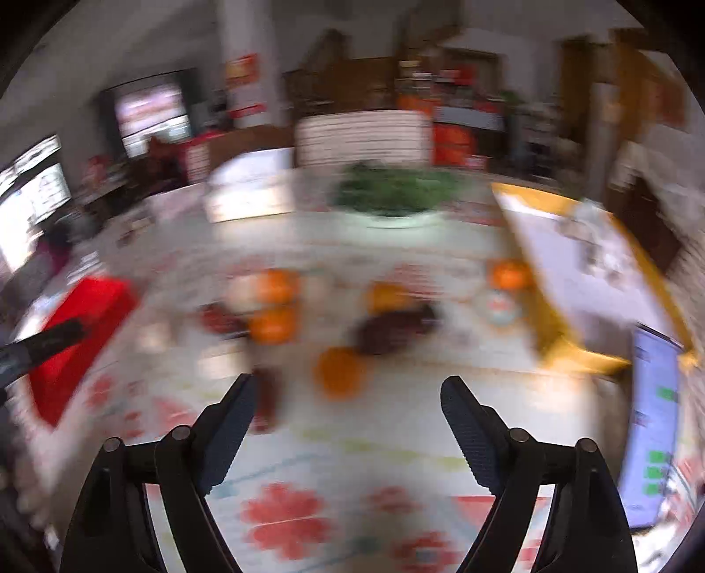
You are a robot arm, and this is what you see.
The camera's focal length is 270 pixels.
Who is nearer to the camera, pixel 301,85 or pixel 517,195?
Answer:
Going with pixel 517,195.
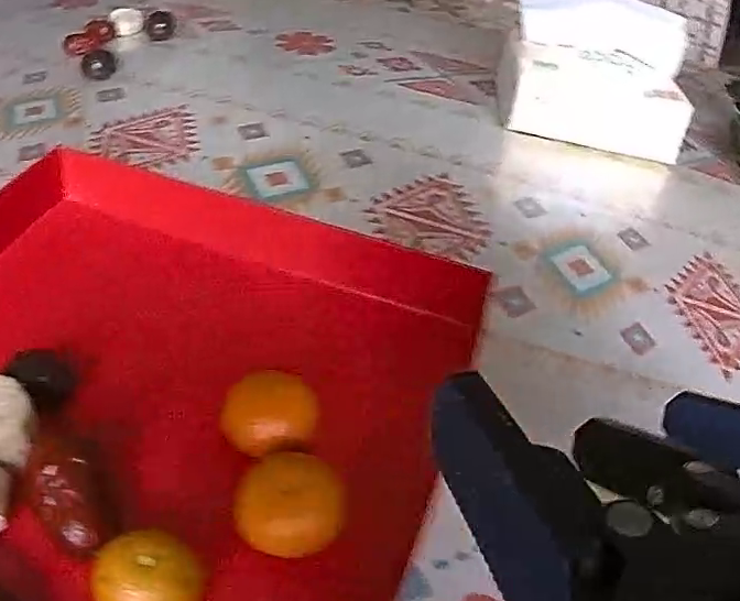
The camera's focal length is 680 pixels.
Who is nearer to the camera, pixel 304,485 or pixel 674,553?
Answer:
Going with pixel 674,553.
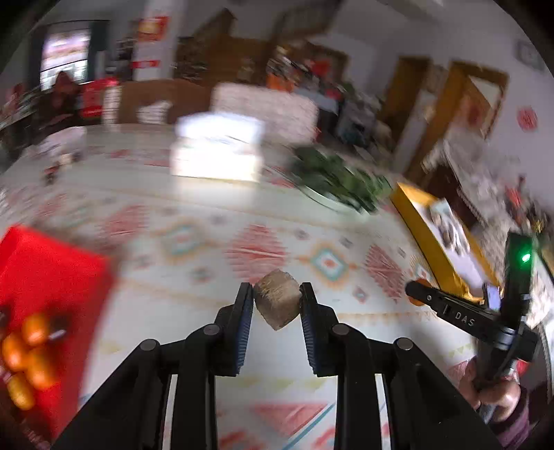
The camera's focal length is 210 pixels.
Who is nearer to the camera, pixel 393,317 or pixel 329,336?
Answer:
Going with pixel 329,336.
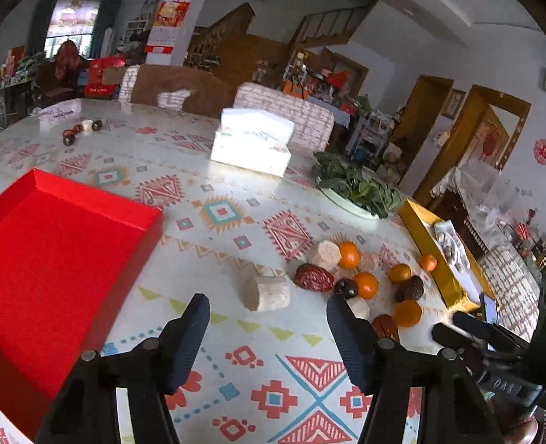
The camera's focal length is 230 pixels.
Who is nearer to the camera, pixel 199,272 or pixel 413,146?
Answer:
Going with pixel 199,272.
